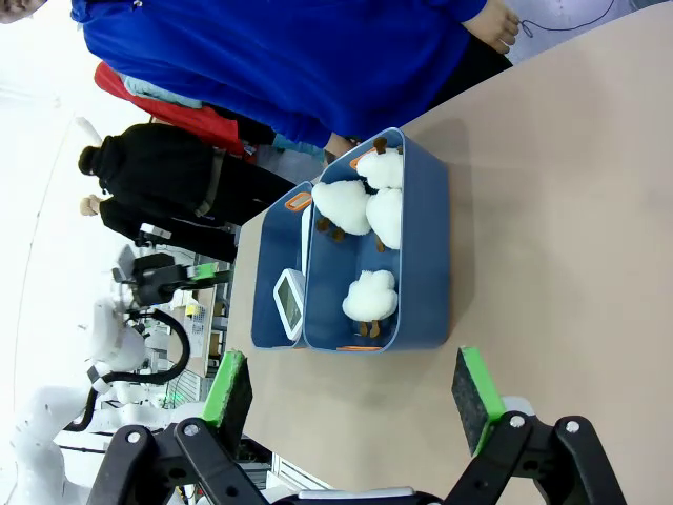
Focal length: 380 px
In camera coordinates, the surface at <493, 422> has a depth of 9.5 centimetres.
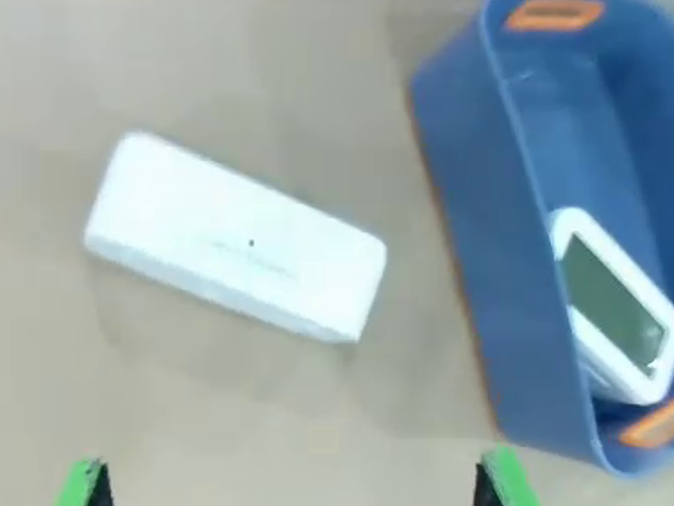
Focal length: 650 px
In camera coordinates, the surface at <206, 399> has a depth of 32.9 centimetres.
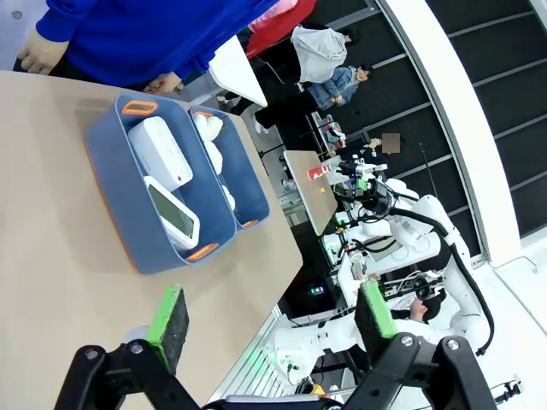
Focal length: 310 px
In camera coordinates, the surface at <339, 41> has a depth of 250.1 centimetres.
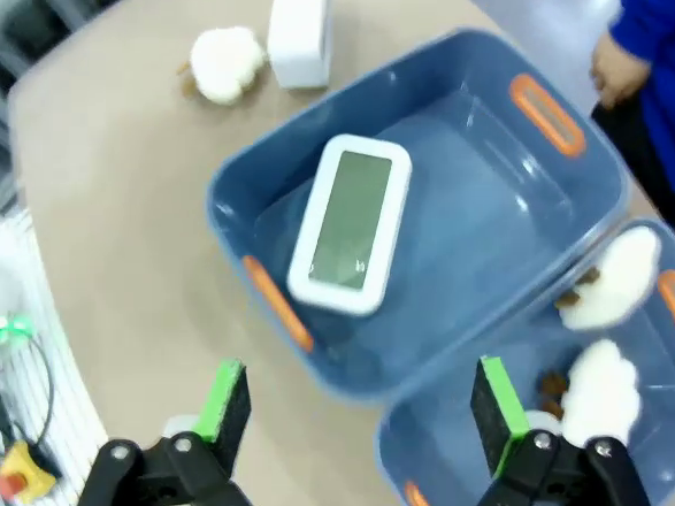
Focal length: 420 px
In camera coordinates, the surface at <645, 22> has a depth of 32.1 centimetres.
